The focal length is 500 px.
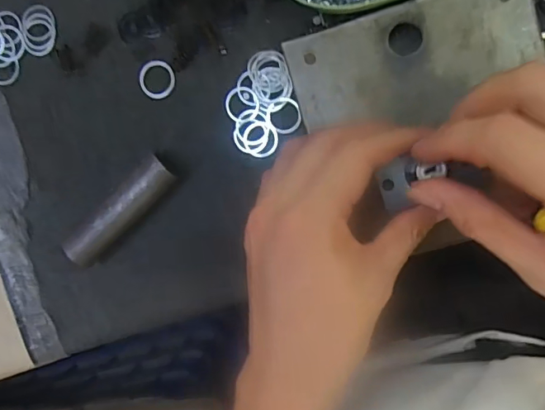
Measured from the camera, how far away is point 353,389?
39.9 cm

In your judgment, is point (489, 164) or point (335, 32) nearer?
point (489, 164)

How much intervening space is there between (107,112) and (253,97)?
0.105 meters

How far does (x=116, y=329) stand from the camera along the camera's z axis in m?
0.373

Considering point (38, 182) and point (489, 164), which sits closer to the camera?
point (489, 164)

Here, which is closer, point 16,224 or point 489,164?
point 489,164

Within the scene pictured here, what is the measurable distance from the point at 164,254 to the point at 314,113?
0.148 metres

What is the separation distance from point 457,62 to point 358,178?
0.384 feet

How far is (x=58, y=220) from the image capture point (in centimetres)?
36.7

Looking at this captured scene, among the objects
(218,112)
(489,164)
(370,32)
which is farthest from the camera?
(218,112)

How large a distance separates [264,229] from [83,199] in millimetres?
177

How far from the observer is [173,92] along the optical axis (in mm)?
349

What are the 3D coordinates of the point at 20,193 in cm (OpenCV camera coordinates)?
(-18.7, -0.9, 37.2)

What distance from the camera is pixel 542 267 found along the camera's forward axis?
21.7cm

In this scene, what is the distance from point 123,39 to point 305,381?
10.18 inches

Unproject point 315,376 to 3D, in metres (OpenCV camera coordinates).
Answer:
(0.021, 0.083, 0.242)

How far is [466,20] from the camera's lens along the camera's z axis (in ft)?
0.980

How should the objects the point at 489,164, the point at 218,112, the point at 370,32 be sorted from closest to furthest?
1. the point at 489,164
2. the point at 370,32
3. the point at 218,112

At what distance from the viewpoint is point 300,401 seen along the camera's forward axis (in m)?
0.245

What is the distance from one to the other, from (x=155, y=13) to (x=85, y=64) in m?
0.062

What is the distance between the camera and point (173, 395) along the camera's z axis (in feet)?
2.010

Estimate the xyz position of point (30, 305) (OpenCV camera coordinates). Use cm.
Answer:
(-18.2, 7.5, 37.7)

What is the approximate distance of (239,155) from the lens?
13.48 inches
